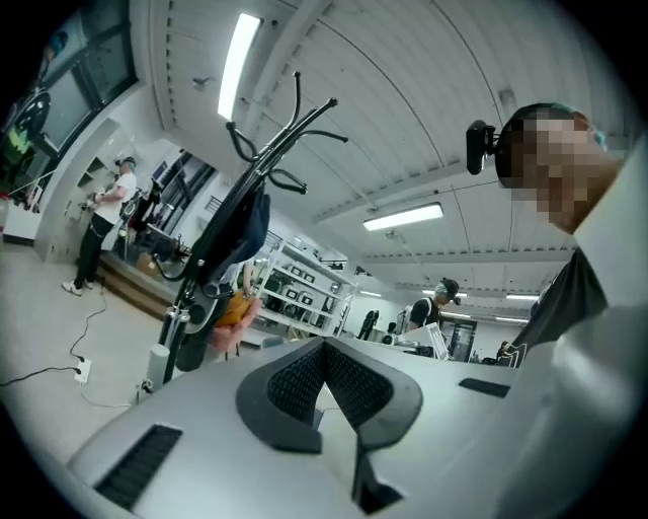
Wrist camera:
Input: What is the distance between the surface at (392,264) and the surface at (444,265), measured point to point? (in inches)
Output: ~48.7in
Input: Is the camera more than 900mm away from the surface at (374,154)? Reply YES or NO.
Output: YES
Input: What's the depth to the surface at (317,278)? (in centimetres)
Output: ~319.3cm
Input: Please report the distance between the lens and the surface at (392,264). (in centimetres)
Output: ~361.7cm
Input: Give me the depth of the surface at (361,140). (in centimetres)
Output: ~144.9cm
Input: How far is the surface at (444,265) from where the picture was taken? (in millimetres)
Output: ~2654mm
